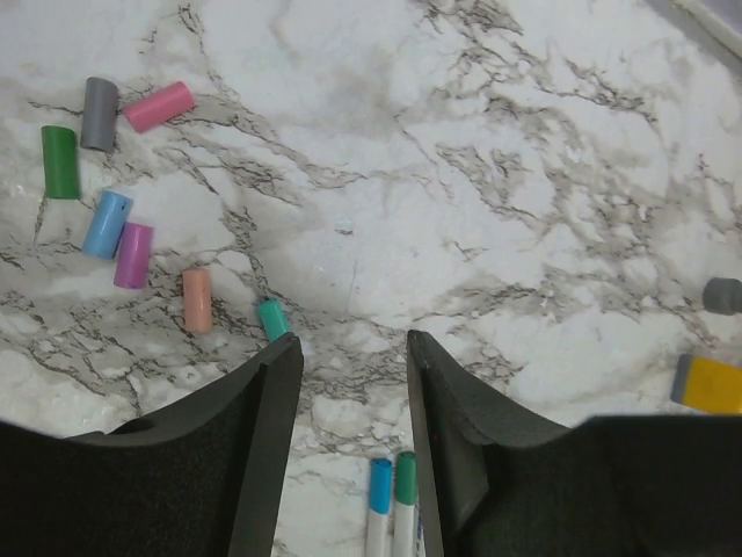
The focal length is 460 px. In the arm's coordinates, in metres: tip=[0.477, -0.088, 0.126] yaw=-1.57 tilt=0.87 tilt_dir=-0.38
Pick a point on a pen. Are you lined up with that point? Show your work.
Pen: pixel (379, 498)
Where the gripper would land, going straight down: (281, 304)
Offset right in the image: about 0.056 m
Offset up in the image: about -0.122 m
Image right, in the arm's axes = (cos(yaw), sin(yaw)) = (cos(-1.57), sin(-1.57)) = (0.001, -1.000)
Image up, in the arm's axes = (-sin(yaw), cos(yaw)) = (1.000, 0.001)
Move = offset right * image right + offset up * image up = 0.056 * (0.001, -1.000) + (-0.122) * (1.000, 0.001) = (-0.122, -0.056) m
Target = tip + move = (0.477, -0.088) + (-0.122, -0.056) = (0.355, -0.144) m
Length of the move = sqrt((-0.122)^2 + (-0.056)^2) = 0.134 m
Lined up (within 0.02 m)? 0.134 >= 0.02, so no
